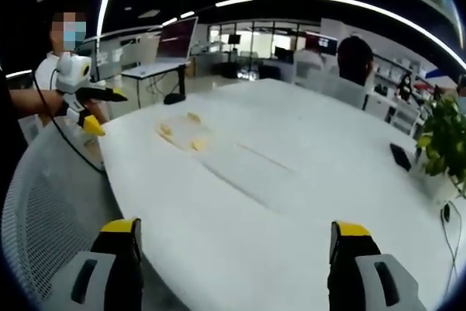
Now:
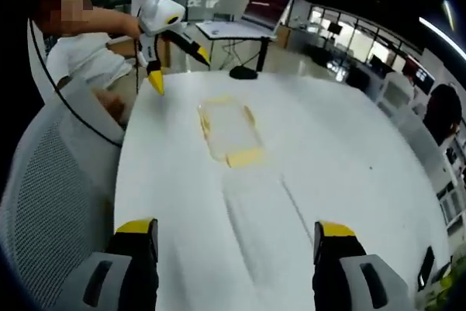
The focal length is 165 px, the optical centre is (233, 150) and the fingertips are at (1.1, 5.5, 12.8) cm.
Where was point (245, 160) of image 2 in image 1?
[207, 143]
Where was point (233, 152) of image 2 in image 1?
[196, 141]
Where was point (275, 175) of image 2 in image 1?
[233, 143]
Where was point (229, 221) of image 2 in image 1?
[219, 178]
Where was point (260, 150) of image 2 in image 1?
[213, 134]
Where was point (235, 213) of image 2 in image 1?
[219, 172]
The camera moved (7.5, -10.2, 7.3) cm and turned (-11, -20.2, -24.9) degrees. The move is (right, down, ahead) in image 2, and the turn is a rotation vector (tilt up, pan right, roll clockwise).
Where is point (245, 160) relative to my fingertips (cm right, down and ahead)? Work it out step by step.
Match in image 1: (207, 143)
Lens distortion: small
Corrected for the turn = (207, 143) rotated by (11, 20.2, 24.9) degrees = (277, 113)
Shift in y = 113 - 160 = -47 px
Pixels from centre = 113 - 150 = -37 px
Depth = (focal length * move down - pixels from centre * move ahead) / shift = (165 * (-10.2) - (-37) * 7.3) / (-47) = (-1683 - (-270.1)) / (-47) = -1412.9 / (-47) = 30.1 cm
Right of the camera = (x - centre x) * depth / focal length = (245 - 233) * 30.1 / 165 = 2.2 cm
Down from the camera = (y - centre y) * depth / focal length = (160 - 150) * 30.1 / 165 = 1.8 cm
From the fingertips = (right, down, depth) - fingertips = (2.2, 1.8, 30.1) - (1.1, 5.5, 12.8) = (1.1, -3.7, 17.3) cm
Between the fingers? no
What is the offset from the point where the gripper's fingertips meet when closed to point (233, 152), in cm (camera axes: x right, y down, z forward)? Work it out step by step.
Match in image 1: (196, 141)
Lens distortion: small
Corrected for the turn = (196, 141) rotated by (11, 20.2, 24.9) degrees = (267, 107)
Shift in y = 107 - 152 = -45 px
Pixels from centre = 107 - 150 = -43 px
Depth = (focal length * move down - pixels from centre * move ahead) / shift = (165 * (-10.2) - (-43) * 7.3) / (-45) = (-1683 - (-313.9)) / (-45) = -1369.1 / (-45) = 30.4 cm
Right of the camera = (x - centre x) * depth / focal length = (233 - 233) * 30.4 / 165 = 0.0 cm
Down from the camera = (y - centre y) * depth / focal length = (152 - 150) * 30.4 / 165 = 0.4 cm
From the fingertips = (right, down, depth) - fingertips = (0.0, 0.4, 30.4) - (1.1, 5.5, 12.8) = (-1.1, -5.1, 17.6) cm
Between the fingers? no
